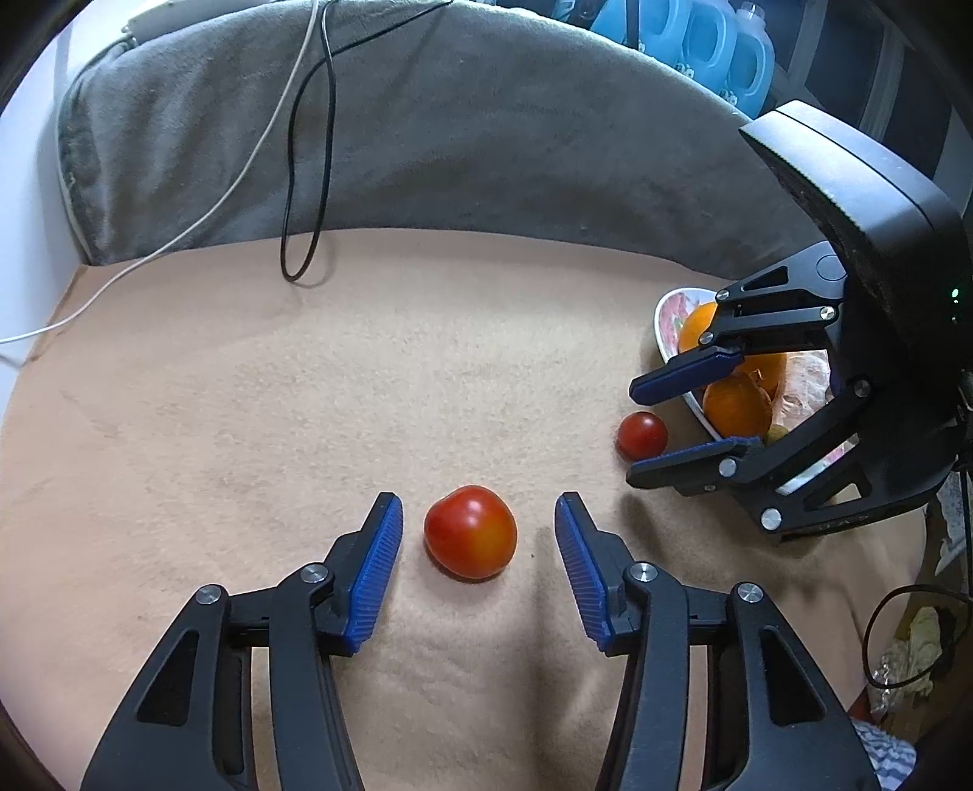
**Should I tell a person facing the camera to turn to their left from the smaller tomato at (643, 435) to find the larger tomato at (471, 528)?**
no

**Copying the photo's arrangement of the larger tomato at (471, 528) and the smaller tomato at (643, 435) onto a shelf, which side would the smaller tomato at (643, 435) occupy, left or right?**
right

